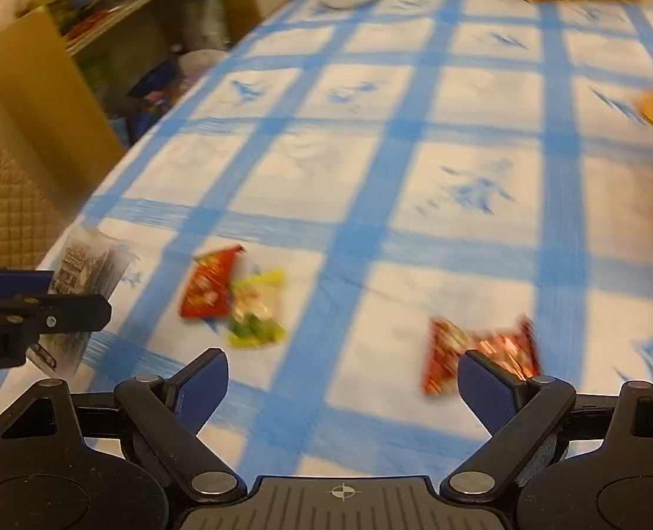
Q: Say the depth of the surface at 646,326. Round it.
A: The surface at 646,326 sits about 7 inches away.
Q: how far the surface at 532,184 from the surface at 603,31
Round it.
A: Looks like 11 inches.
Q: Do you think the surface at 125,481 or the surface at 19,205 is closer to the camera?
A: The surface at 125,481.
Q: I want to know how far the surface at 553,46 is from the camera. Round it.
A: I'd say 14 inches.
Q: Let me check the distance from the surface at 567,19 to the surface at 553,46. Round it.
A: The distance is about 3 inches.
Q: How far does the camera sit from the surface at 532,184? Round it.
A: Depth: 10 inches.
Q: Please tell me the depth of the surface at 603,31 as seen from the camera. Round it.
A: 14 inches, roughly.
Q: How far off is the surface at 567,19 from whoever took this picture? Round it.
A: Close to 15 inches.
